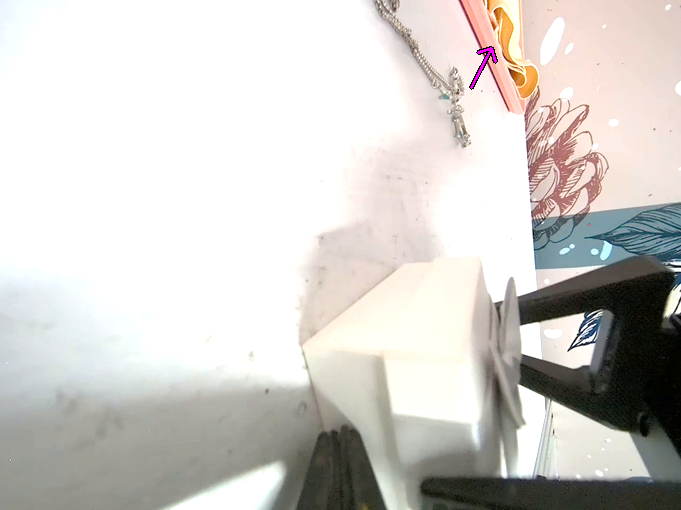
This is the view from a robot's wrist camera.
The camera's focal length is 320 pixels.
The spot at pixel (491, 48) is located 0.34 metres from the end effector's fingertips.
